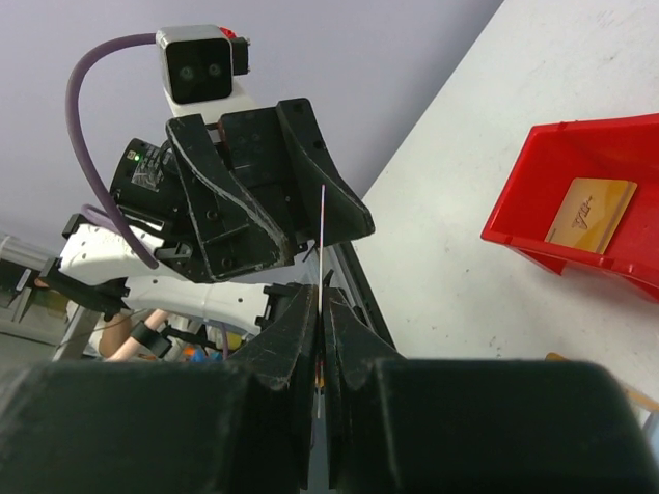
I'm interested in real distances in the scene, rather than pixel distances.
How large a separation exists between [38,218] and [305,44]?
0.569 metres

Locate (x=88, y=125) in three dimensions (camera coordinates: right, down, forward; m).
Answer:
(-0.393, -0.199, 0.658)

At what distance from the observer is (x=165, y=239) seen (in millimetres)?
353

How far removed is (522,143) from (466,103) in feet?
0.549

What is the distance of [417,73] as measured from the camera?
0.749m

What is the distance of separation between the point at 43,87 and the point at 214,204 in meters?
0.585

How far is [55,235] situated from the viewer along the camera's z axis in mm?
750

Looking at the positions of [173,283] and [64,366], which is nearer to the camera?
[64,366]

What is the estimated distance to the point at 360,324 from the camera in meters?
0.104

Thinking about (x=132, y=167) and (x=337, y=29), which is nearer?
(x=132, y=167)

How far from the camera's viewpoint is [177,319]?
3.387 feet

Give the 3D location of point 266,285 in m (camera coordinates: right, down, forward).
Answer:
(-0.089, 0.055, 0.577)

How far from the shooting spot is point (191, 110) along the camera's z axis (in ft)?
0.873

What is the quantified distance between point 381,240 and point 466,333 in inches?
10.31

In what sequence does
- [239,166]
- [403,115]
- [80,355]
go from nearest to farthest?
1. [239,166]
2. [403,115]
3. [80,355]

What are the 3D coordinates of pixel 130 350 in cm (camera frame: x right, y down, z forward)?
(-46.6, 24.2, 94.9)

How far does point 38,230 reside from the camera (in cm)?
73.9

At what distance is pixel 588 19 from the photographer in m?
0.482

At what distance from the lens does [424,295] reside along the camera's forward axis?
0.537 m

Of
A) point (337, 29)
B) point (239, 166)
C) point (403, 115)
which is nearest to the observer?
point (239, 166)

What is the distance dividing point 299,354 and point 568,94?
0.512 metres

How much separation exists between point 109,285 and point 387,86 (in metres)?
0.572

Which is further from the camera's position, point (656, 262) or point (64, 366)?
point (656, 262)
